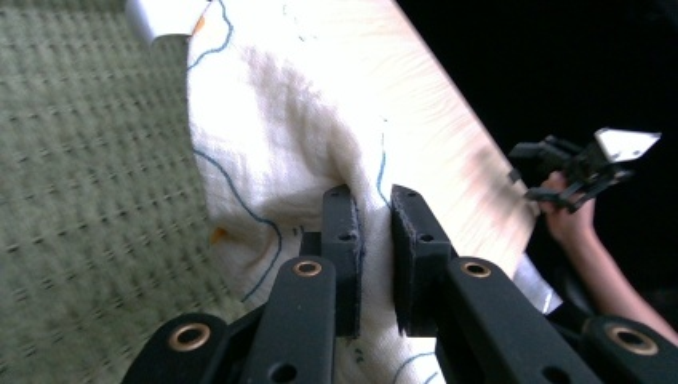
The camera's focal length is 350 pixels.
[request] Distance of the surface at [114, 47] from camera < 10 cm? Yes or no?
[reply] No.
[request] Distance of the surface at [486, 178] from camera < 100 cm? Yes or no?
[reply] Yes.
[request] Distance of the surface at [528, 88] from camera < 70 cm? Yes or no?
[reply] No.
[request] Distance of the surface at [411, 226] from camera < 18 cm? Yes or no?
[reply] Yes.
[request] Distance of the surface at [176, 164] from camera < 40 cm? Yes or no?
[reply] Yes.
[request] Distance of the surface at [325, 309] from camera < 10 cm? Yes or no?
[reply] Yes.
